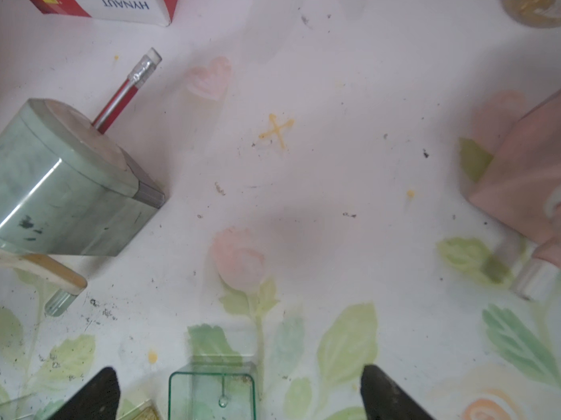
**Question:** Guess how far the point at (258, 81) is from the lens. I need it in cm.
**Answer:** Somewhere near 20.4 centimeters.

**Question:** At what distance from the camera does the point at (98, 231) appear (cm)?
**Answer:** The depth is 14.3 centimeters.

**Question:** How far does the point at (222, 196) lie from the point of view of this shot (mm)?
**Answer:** The depth is 191 millimeters.

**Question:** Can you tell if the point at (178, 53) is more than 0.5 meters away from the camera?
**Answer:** Nope

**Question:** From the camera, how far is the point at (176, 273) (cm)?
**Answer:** Around 18.2 centimeters.

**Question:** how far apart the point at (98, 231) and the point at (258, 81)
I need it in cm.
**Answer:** Roughly 14.8 centimeters in a straight line.

